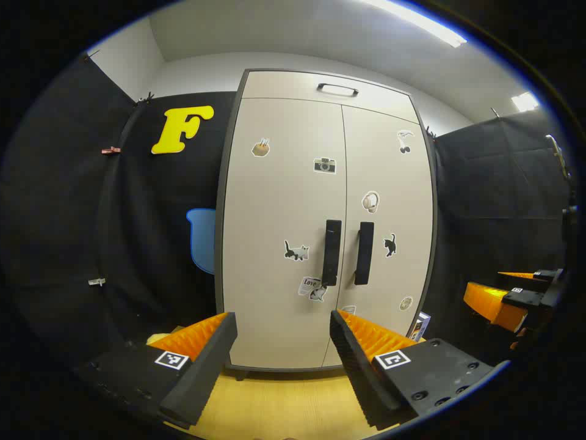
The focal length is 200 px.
Kindly provide the distance between the horizontal handle near <337, 90> and the shoe cabinet near <284, 245>. Report lengths in meters. Roughly is fine. Answer in a sentence.
=> The distance of the horizontal handle near <337, 90> from the shoe cabinet near <284, 245> is about 0.48 metres.
Of the two, the point at <375, 238> and the point at <210, 131>, which one is farther back? Answer in a sentence.
=> Of the point at <375, 238> and the point at <210, 131>, the one sitting further away is the point at <210, 131>.
The horizontal handle near <337, 90>: less than 0.77 metres from camera? Answer yes or no.
=> yes
Does the camera see the shoe cabinet near <284, 245> at a greater distance than the point at <146, 156>? Answer yes or no.
=> no
Can you tell if the point at <364, 327> is more than 0.15 metres away from the camera? Answer yes or no.
=> no
Now find how far the point at <189, 186> is from the point at <146, 156>. Report lengths in meters. Roughly is fine. Answer in a sentence.
=> Measured point to point, the point at <146, 156> and the point at <189, 186> are 0.31 metres apart.
which is deeper the point at <280, 107> or the point at <189, 186>
Answer in a sentence.
=> Between the point at <280, 107> and the point at <189, 186>, the object deeper in the scene is the point at <189, 186>.
Compute the depth of the point at <339, 277> in camera coordinates. Report lengths in meters. Roughly is fine. Answer in a sentence.
=> By my estimate, the point at <339, 277> is 0.39 metres from the camera.
